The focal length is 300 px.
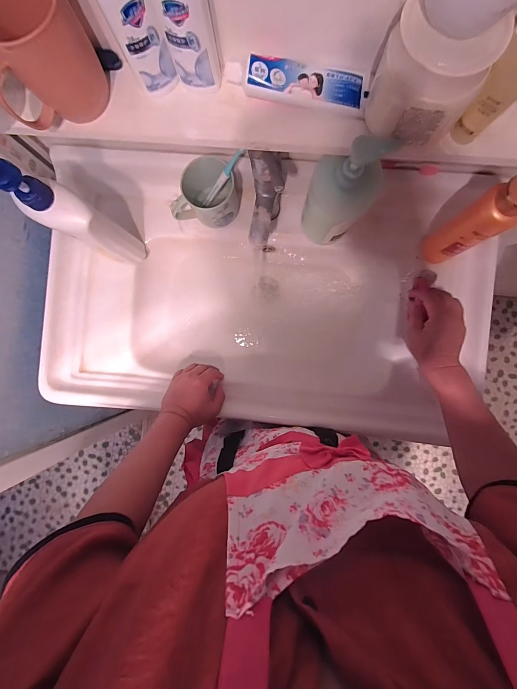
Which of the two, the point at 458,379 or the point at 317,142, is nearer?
the point at 317,142

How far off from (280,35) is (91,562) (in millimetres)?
546

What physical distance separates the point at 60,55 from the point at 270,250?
1.292 ft

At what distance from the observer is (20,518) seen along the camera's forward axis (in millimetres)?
1315

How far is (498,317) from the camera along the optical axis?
4.168 feet

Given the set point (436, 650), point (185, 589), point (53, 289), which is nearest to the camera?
point (436, 650)

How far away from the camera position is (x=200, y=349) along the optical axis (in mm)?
674

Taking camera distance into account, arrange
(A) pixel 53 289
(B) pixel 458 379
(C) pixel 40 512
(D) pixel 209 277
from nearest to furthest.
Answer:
(B) pixel 458 379 → (A) pixel 53 289 → (D) pixel 209 277 → (C) pixel 40 512

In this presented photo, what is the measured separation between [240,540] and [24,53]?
0.457 meters

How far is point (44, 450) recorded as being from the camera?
2.082 feet

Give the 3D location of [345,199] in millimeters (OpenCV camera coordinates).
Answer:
(111, -185, 388)

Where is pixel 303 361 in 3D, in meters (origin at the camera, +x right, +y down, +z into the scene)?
(0.100, 0.037, 0.668)

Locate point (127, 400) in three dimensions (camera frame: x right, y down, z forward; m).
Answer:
(-0.244, 0.105, 0.567)

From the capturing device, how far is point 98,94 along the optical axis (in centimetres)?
34.2

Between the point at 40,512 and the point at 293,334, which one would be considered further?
the point at 40,512

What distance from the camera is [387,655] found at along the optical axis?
0.562 feet

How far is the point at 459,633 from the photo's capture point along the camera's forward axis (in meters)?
0.169

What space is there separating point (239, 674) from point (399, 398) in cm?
50.5

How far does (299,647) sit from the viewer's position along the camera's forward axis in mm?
173

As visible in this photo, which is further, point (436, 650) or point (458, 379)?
point (458, 379)

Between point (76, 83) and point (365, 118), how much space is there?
30.9cm

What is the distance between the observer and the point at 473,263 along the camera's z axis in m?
0.546

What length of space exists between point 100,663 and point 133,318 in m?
0.530
